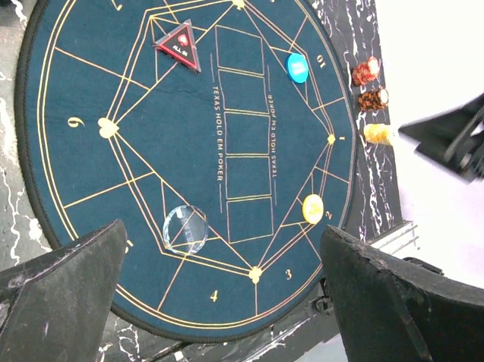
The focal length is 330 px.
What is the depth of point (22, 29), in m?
0.322
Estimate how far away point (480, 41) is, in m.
0.647
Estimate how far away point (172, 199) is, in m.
0.413
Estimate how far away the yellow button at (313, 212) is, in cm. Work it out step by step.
True size ≈ 5.0 cm
Edge pixels: (313, 194), (313, 223)
Size in pixels = 223 − 194 = 29 px
Depth = focal length × true size ÷ size in pixels = 330 × 5.0 ÷ 29 = 56.9 cm
